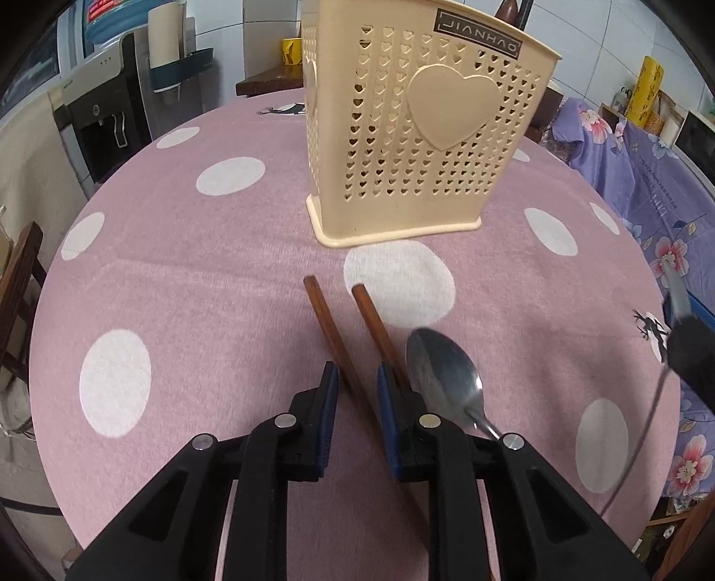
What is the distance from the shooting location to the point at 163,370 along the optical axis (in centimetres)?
11.9

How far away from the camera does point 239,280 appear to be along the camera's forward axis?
15.4cm

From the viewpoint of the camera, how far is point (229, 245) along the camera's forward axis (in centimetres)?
16.9

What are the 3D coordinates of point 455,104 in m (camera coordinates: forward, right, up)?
(0.104, 0.048, 0.097)

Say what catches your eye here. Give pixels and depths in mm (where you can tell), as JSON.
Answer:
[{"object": "shiny metal spoon", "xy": [442, 375], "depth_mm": 116}, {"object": "pink dotted tablecloth", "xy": [214, 277], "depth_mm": 154}, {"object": "cream perforated utensil holder", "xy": [420, 133], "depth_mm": 118}, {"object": "floral purple cloth", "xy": [647, 178]}]

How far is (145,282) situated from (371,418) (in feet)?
0.556

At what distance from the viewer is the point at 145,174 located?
22.4 cm

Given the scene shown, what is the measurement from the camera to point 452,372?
0.116m

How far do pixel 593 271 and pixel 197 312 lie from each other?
0.331 m

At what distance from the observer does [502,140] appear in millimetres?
130

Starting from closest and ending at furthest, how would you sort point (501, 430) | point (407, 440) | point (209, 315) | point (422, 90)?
point (407, 440), point (422, 90), point (501, 430), point (209, 315)

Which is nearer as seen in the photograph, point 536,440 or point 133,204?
point 536,440

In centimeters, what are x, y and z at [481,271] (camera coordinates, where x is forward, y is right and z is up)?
(17.5, 8.5, 2.0)

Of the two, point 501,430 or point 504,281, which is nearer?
point 501,430

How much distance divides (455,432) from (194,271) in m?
0.170

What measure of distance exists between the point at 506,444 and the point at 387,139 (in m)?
0.137

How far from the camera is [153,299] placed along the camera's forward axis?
0.463ft

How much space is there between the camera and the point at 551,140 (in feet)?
1.578
